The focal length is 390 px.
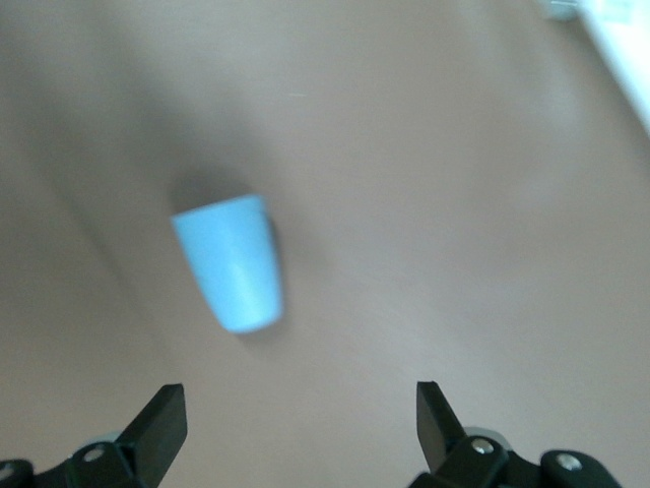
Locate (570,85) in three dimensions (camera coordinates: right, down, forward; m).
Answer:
(0.232, -0.153, 0.373)

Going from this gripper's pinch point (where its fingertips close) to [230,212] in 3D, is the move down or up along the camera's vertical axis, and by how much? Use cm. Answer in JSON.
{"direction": "up", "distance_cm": 8.6}

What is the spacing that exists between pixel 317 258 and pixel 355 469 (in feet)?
0.690

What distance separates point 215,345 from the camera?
1.229 feet

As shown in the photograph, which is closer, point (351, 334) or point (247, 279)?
point (247, 279)

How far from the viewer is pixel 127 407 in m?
0.374

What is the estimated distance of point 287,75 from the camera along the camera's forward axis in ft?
1.187

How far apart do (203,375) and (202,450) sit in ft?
0.244

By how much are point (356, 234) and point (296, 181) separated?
0.076 metres

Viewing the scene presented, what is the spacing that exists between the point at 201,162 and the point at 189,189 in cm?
2.8

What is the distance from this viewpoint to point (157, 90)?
35.7 cm

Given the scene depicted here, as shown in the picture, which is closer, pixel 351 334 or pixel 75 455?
pixel 75 455

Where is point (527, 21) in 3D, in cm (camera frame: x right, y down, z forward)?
(18.9, -21.2, 36.8)

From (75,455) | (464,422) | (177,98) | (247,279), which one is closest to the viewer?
(75,455)

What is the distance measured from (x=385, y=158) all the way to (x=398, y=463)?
0.975 ft

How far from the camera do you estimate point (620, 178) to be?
14.88 inches

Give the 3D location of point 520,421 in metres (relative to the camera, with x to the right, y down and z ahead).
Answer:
(0.191, 0.174, 0.386)

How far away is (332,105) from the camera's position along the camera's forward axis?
14.37 inches

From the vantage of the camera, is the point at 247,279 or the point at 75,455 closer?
the point at 75,455

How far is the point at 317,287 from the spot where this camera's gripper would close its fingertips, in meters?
0.213

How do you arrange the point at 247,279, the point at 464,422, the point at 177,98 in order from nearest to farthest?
the point at 247,279, the point at 177,98, the point at 464,422

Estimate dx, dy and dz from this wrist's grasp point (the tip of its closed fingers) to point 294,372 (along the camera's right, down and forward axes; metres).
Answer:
(-0.021, 0.062, 0.214)

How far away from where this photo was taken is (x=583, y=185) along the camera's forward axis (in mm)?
377

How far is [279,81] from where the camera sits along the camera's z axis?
0.362 m

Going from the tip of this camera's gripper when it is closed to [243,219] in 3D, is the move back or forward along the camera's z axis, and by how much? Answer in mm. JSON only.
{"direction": "forward", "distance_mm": 157}

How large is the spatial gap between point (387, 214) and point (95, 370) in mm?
315

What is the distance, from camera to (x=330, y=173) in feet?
1.217
